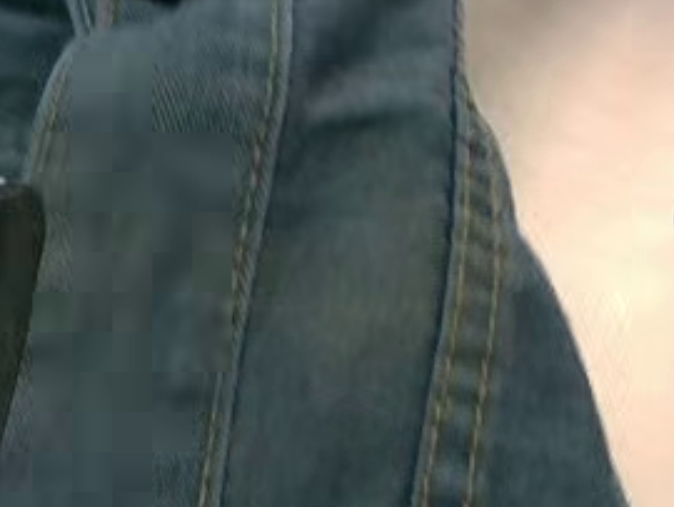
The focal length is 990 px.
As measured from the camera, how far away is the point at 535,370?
180 mm

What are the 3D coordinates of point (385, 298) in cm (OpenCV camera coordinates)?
(0.9, 0.8, 17.8)

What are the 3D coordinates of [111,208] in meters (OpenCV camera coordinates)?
(-0.041, -0.008, 0.177)

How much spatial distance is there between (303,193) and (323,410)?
4.3 cm

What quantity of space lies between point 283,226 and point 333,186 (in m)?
0.01

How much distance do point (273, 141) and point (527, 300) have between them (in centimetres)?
5.7

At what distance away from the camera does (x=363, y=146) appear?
19.3cm

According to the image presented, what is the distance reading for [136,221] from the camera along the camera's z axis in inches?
6.98

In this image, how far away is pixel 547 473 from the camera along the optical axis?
169mm

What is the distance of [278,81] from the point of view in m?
0.19

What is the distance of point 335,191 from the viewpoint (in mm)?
189

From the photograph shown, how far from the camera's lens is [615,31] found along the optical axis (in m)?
0.28

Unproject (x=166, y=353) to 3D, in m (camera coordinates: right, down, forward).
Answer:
(-0.029, 0.017, 0.168)

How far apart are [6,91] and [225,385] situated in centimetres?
7.8

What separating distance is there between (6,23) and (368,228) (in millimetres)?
90

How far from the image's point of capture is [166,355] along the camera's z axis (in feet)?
0.55

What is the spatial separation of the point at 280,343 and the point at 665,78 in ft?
0.50

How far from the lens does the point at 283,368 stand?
170 mm
